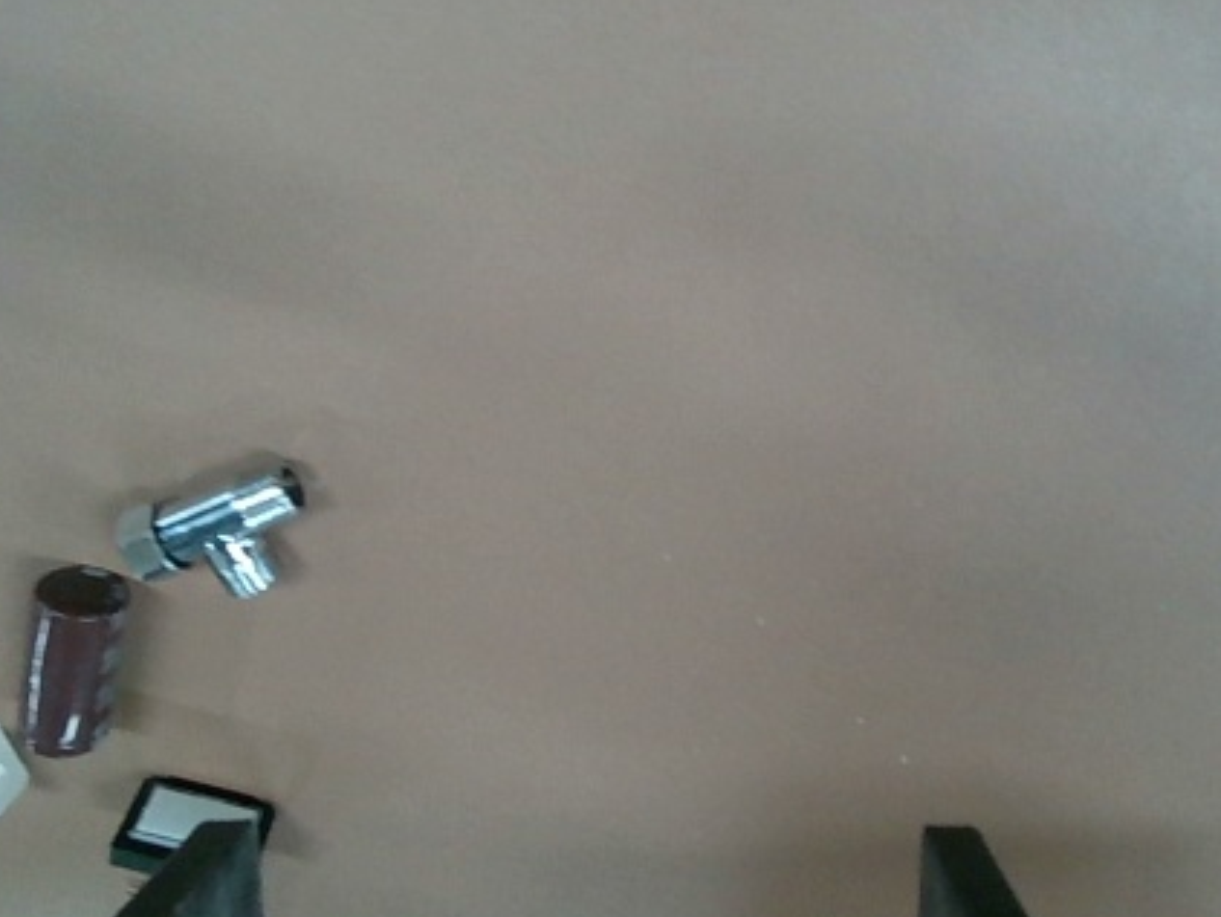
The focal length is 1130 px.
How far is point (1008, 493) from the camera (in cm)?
38.4
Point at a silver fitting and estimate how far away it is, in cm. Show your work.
Position in the image: (218, 522)
Edge pixels: (132, 569), (297, 514)
Apparent size = sqrt((297 - 132)^2 + (569 - 514)^2) = 174 px
Physical size: about 5.6 cm
Distance = focal length * physical size / apparent size = 1130 * 5.6 / 174 = 36.4 cm
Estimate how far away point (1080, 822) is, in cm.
44.5
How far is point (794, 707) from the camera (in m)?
0.417
